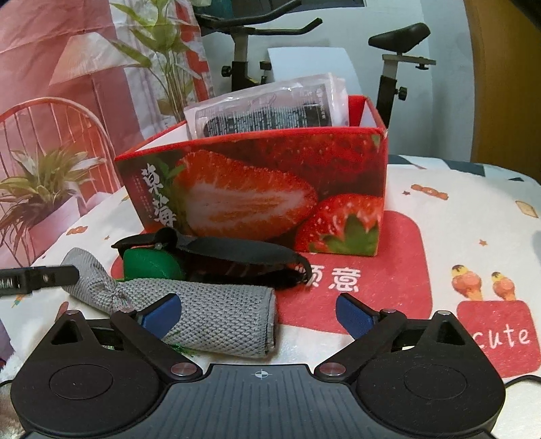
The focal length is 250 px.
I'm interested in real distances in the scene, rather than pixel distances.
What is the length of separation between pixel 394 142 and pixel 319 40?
2.053ft

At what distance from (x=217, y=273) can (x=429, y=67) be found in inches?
50.85

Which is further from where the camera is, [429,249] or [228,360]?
[429,249]

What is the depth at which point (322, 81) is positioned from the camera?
31.8cm

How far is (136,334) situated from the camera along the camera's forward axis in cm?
7.1

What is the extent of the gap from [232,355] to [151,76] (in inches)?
30.72

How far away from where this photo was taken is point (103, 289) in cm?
21.0

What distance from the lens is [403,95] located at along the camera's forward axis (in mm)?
717

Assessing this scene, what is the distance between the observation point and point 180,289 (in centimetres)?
19.8

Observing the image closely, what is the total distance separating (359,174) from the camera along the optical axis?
0.196m

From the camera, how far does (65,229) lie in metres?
0.461

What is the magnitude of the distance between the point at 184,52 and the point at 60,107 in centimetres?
50.9

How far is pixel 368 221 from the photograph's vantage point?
222 mm

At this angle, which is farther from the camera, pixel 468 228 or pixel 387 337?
pixel 468 228

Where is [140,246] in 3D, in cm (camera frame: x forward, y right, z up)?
(24.9, -12.4, -1.0)

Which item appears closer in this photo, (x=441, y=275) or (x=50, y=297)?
(x=441, y=275)

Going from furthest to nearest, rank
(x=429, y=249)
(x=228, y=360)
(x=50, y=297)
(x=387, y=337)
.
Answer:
(x=50, y=297) > (x=429, y=249) > (x=228, y=360) > (x=387, y=337)

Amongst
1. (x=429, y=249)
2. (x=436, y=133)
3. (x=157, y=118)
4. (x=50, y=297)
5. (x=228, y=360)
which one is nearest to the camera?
(x=228, y=360)

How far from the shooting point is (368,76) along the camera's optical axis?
929 mm

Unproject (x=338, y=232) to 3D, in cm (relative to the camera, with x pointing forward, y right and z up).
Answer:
(24.2, 7.9, 0.4)

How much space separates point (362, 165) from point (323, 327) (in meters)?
0.137

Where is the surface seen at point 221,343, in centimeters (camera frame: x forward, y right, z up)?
(16.8, -2.6, -7.6)

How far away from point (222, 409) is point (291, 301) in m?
0.186
